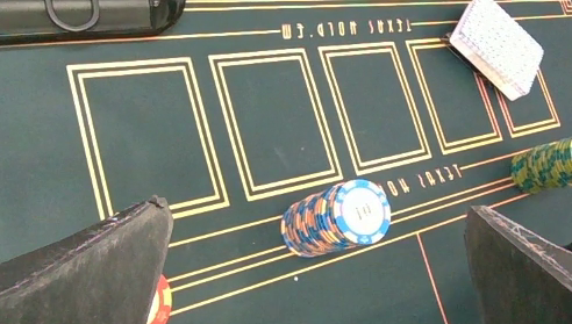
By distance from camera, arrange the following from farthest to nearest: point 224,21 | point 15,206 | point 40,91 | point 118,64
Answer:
1. point 224,21
2. point 118,64
3. point 40,91
4. point 15,206

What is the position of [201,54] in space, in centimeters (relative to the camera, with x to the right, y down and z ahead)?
(-5.8, -7.6, 36.1)

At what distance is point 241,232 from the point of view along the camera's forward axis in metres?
0.338

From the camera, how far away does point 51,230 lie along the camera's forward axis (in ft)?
0.971

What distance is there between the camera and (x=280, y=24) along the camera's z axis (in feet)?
1.291

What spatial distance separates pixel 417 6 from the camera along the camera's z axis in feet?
1.509

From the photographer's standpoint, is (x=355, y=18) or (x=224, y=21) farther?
(x=355, y=18)

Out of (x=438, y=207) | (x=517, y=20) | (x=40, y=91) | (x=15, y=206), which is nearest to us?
(x=15, y=206)

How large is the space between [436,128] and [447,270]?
0.399ft

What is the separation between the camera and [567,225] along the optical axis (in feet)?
1.526

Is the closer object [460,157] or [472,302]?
[472,302]

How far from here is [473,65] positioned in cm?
46.8

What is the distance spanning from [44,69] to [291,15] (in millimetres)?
182

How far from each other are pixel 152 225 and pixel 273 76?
25.0cm

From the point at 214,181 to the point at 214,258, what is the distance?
5.0 cm

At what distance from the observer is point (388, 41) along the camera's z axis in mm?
433

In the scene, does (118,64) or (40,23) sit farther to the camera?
(118,64)

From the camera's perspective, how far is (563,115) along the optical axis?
505 mm

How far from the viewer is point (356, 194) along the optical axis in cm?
30.2

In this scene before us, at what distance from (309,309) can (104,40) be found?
0.734 feet

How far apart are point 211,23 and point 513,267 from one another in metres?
0.307

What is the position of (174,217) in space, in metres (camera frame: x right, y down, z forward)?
(-0.069, 0.035, 0.325)

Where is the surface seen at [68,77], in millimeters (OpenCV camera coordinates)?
(-133, -52, 321)
